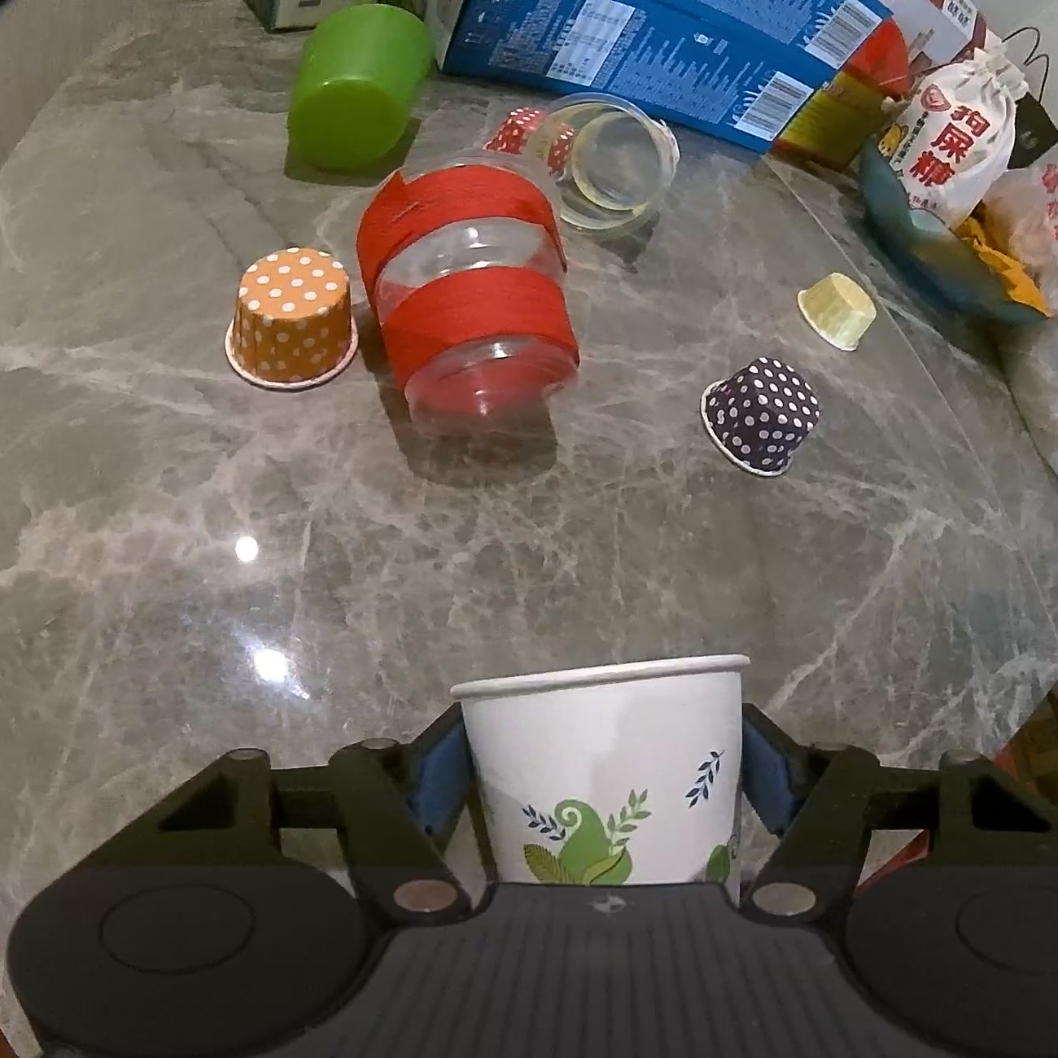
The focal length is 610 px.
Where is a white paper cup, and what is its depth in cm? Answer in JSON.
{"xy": [603, 773], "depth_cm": 11.1}
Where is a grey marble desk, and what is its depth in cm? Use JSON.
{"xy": [196, 570], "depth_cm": 14.2}
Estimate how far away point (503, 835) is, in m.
0.123
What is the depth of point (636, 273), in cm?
27.3
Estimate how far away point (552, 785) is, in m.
0.113
